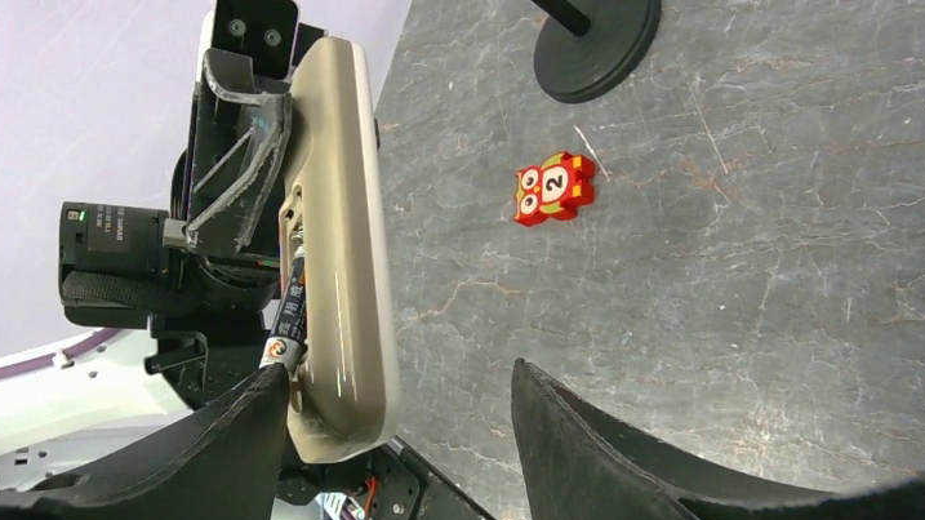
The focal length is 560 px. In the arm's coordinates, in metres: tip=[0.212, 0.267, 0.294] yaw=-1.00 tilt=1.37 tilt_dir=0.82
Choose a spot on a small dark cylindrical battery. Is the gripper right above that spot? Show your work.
Small dark cylindrical battery: pixel (290, 321)
Where the gripper would land: (398, 375)
Gap right in the image ≈ -0.026 m
Gap up in the image ≈ 0.018 m
Image right, in the arm's axes = (cos(yaw), sin(yaw)) = (cos(-1.00), sin(-1.00)) = (0.540, -0.841)
Image up, in the arm's axes = (-sin(yaw), cos(yaw)) = (0.841, 0.540)
Move = gap right × image right + gap up × image up = -0.026 × (0.540, -0.841) + 0.018 × (0.841, 0.540) = (0.001, 0.032) m
New position = tip + move = (0.212, 0.267) + (0.001, 0.032) = (0.213, 0.299) m
Distance to move = √(0.001² + 0.032²) = 0.032 m
Lined up (within 0.02 m)? 0.032 ≥ 0.02, so no
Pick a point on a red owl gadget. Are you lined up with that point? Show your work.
Red owl gadget: pixel (556, 190)
Where the gripper would land: (398, 375)
Gap right in the image ≈ -0.106 m (measured parallel to the ground, though from here the point appears right of the landing spot)
Gap up in the image ≈ 0.219 m
Image right, in the arm's axes = (cos(yaw), sin(yaw)) = (cos(-1.00), sin(-1.00)) = (0.540, -0.841)
Image up, in the arm's axes = (-sin(yaw), cos(yaw)) = (0.841, 0.540)
Move = gap right × image right + gap up × image up = -0.106 × (0.540, -0.841) + 0.219 × (0.841, 0.540) = (0.127, 0.207) m
New position = tip + move = (0.212, 0.267) + (0.127, 0.207) = (0.339, 0.474) m
Distance to move = √(0.127² + 0.207²) = 0.243 m
Lined up (within 0.02 m)? 0.243 ≥ 0.02, so no
